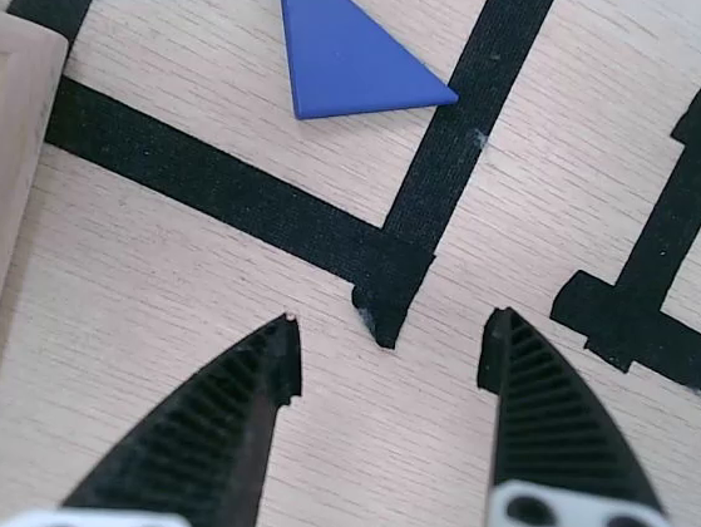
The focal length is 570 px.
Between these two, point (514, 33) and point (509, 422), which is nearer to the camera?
point (509, 422)

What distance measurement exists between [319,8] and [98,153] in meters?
0.074

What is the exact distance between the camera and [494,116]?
17.5 centimetres

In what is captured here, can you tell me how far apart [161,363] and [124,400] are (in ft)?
0.051

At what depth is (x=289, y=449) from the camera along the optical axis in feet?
0.591

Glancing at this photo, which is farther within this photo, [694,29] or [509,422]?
[694,29]

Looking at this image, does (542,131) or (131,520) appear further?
(542,131)

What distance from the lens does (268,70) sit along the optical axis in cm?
16.4

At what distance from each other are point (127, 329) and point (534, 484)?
127mm

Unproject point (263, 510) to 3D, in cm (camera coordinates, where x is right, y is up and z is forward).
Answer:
(-2.7, -7.8, 18.1)

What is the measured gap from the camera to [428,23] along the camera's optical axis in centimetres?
16.9

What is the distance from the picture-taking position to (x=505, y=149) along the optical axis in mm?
177

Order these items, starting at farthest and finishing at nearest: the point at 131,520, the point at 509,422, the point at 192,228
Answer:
the point at 192,228
the point at 509,422
the point at 131,520

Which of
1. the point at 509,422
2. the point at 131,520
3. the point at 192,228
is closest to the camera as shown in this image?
the point at 131,520

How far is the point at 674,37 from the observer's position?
18.0 centimetres

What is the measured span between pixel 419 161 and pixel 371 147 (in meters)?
0.015

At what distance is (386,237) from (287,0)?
73mm

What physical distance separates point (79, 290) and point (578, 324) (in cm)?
15.6

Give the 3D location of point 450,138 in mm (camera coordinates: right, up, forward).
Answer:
(31, 38, 174)

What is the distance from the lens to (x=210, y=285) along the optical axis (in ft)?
0.558

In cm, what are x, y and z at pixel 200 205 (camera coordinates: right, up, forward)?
(-4.4, 1.7, 16.7)

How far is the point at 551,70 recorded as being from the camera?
0.176 meters

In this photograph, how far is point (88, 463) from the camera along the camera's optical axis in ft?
0.566
